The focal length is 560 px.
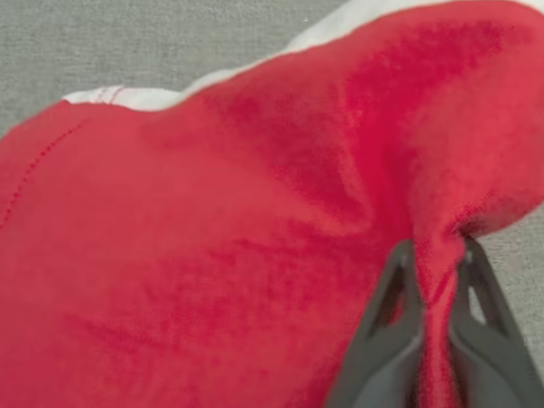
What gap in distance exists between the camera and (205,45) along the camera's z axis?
0.26 meters

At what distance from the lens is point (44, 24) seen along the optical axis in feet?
0.83

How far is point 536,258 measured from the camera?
0.22 m

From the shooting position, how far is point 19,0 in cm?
26.2

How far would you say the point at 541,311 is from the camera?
203 millimetres
